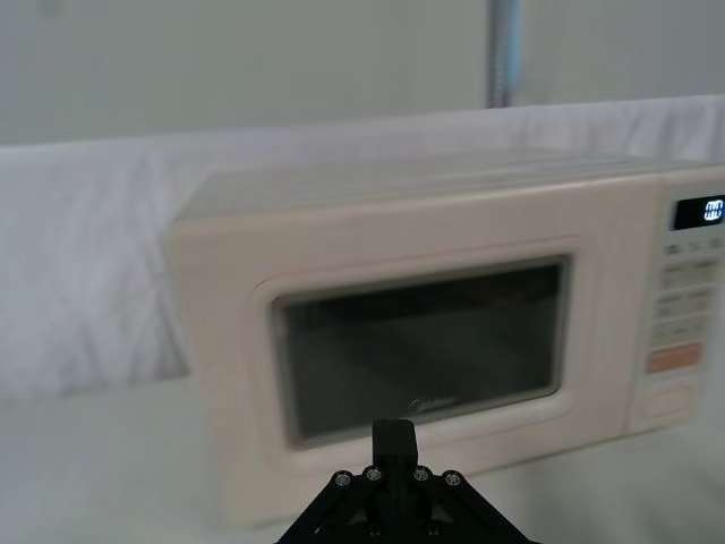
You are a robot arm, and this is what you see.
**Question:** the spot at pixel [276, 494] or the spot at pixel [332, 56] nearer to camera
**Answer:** spot at pixel [276, 494]

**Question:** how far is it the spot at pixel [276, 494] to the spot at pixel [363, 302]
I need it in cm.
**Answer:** 16.4

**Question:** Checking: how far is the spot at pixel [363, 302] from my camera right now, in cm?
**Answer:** 30.9

